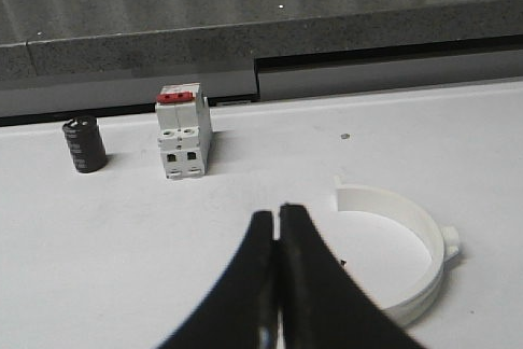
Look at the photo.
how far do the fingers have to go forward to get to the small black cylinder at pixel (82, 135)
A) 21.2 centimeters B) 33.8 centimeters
B) 33.8 centimeters

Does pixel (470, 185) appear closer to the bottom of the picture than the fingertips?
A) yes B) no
B) no

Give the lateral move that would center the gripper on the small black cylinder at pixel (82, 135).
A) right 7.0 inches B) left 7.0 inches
B) left 7.0 inches

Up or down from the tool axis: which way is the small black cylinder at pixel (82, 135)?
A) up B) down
B) down

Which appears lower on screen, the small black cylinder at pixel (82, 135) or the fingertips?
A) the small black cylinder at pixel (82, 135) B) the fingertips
B) the fingertips

